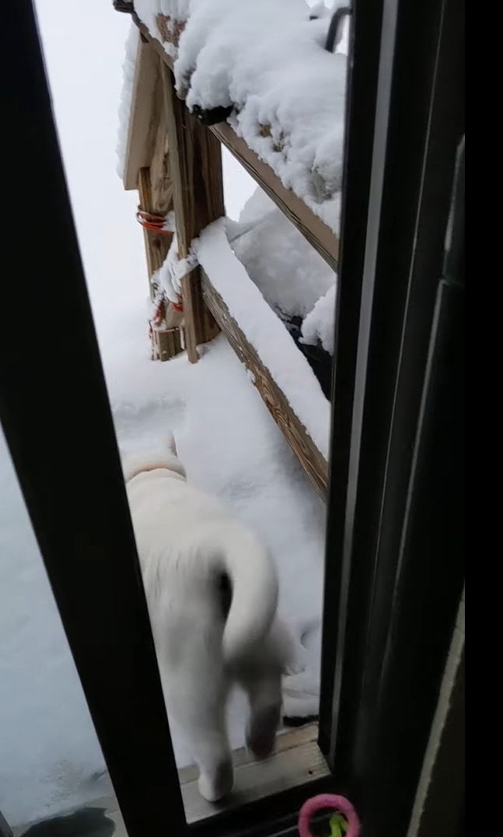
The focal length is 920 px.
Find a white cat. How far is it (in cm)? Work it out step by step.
Pixel: (206, 614)
Edges: (165, 443), (231, 789)
Span in the image = √((231 − 165)² + (789 − 443)²) = 352 px
True span ≈ 42.0 cm
Distance = focal length × true span ÷ span in the image = 920 × 42.0 ÷ 352 = 109.8 cm
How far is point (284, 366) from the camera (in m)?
1.456
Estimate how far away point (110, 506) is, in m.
0.831
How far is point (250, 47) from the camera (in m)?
1.282
